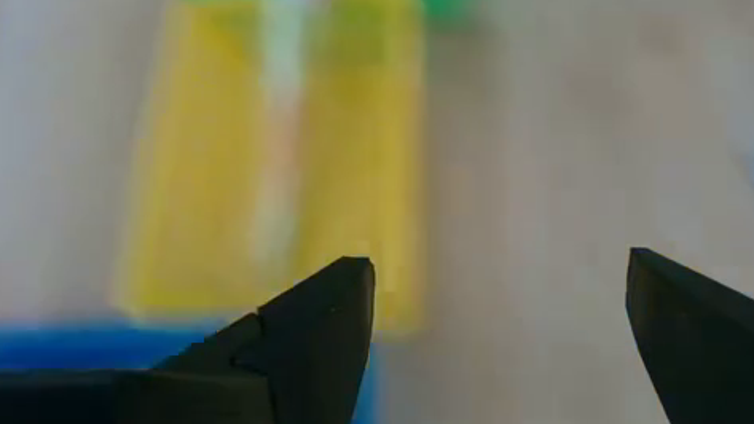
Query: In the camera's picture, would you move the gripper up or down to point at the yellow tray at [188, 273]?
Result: down
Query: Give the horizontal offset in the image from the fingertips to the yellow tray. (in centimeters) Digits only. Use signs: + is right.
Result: -12.7
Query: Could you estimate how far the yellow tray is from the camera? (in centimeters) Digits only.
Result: 22.9
